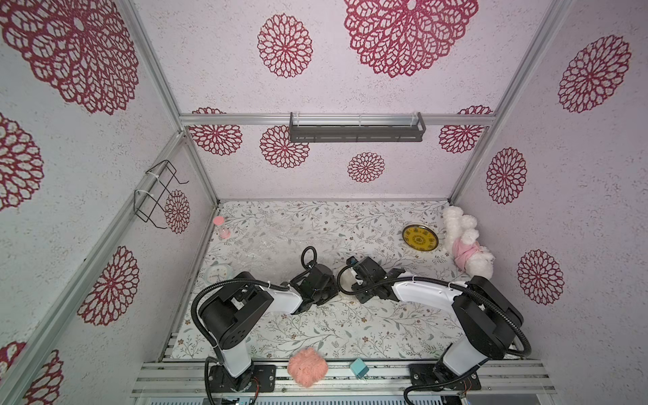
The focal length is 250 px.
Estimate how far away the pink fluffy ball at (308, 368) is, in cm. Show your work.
True size ≈ 11.7 cm
Edges: (288, 368), (328, 368)
Size in pixels = 328 - 288 = 40 px
Depth = focal length × true size / size in pixels = 250 × 11.7 / 40 = 73.1 cm
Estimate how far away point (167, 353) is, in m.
0.818
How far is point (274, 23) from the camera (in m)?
0.733
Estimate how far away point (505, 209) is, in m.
0.940
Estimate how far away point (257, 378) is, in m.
0.751
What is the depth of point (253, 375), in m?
0.757
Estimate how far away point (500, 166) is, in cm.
96.5
